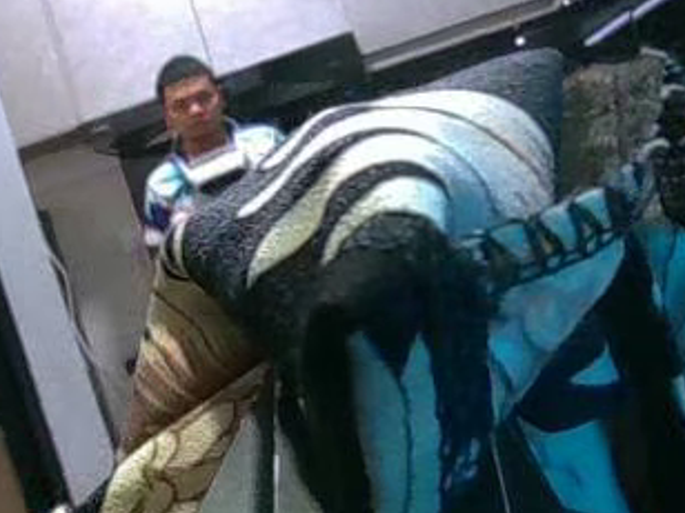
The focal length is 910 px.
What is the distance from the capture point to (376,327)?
2.75 inches

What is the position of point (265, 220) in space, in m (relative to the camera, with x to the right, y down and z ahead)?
(-0.008, -0.003, 0.087)

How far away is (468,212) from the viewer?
7.9 cm

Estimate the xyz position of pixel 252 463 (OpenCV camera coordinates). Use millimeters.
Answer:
(-8, 18, 80)

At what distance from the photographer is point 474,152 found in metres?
0.088

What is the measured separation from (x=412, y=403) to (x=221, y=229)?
0.033 metres

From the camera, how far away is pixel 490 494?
0.076 metres

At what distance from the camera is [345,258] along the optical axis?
0.241 ft

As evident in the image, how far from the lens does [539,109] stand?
0.339 ft

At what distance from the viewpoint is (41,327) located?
1114 millimetres

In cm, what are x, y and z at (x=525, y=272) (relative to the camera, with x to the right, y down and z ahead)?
(1.6, 0.1, 8.4)

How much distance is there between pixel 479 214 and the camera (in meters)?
0.081

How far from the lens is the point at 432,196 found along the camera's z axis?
78mm
